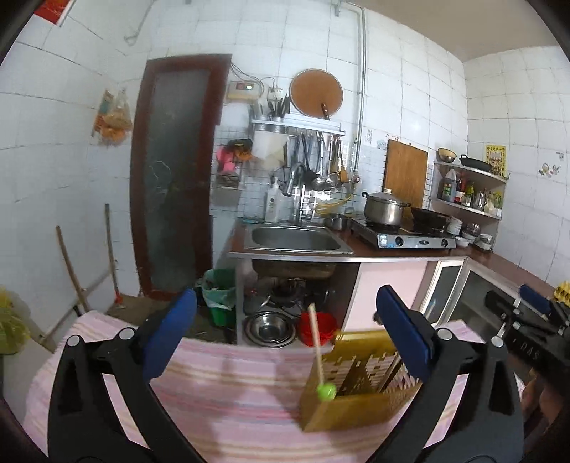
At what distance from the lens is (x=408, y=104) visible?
138.0cm

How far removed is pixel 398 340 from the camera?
7.9cm

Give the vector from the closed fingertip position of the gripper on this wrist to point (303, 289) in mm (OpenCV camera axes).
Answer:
(124, 373, 1271)

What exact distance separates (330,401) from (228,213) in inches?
53.06

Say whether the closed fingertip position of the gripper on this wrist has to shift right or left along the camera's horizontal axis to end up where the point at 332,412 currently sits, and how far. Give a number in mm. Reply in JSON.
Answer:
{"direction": "right", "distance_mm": 61}

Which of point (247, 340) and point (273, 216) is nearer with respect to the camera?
point (247, 340)

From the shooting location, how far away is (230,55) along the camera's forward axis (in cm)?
112.6

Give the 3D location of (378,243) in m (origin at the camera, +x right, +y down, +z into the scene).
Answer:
(0.485, 0.084, 1.063)

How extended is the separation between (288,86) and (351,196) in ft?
2.85

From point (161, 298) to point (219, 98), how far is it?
1.60m

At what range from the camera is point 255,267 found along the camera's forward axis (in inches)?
41.80

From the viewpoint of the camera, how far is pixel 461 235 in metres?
1.55

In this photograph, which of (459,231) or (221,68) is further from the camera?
(459,231)

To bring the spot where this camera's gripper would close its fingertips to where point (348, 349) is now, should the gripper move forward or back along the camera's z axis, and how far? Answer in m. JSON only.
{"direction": "forward", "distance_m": 0.127}

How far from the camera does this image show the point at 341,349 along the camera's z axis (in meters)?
0.26

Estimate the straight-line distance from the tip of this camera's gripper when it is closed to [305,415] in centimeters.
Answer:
26.6

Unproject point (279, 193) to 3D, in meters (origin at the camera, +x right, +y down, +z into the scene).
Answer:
(-0.032, -0.209, 1.377)

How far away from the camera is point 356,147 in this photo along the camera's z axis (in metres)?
1.40

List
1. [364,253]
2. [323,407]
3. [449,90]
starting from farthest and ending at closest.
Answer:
[449,90]
[364,253]
[323,407]

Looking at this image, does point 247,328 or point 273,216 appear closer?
point 247,328

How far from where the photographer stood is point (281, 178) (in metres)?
1.36

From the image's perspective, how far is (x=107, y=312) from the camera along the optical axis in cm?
120.5

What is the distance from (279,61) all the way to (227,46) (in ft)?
1.29

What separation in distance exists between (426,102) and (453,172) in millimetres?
660

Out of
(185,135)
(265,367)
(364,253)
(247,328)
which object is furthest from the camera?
(185,135)

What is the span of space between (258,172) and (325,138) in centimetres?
49.2

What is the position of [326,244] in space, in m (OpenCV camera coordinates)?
(0.212, 0.091, 1.118)
